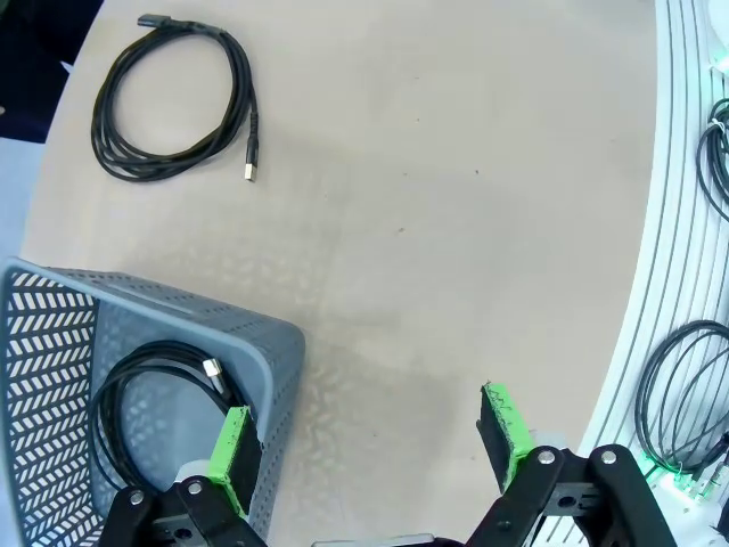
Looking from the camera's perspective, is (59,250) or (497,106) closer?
(497,106)

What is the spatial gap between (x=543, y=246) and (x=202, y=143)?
294mm

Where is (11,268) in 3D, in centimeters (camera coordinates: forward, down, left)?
(21.1, -0.7, 24.3)

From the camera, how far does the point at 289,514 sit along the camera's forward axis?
0.33 meters

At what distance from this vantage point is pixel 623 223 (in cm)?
30.7

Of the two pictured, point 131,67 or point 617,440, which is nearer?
point 131,67

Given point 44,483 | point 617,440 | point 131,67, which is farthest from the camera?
point 617,440

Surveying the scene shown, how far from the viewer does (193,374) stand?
327 millimetres

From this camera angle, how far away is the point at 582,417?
31.5 cm

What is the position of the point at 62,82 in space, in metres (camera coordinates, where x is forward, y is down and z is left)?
(0.575, -0.377, 0.580)

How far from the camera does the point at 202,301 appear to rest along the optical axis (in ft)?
0.98

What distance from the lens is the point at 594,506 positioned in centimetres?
8.3

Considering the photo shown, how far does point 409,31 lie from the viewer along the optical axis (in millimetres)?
310

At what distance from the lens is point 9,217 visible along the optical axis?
48.94 inches

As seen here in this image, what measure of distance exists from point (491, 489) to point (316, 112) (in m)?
0.36

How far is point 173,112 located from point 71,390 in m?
0.27

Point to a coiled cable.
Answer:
(149, 399)

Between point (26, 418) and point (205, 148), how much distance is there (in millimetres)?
278
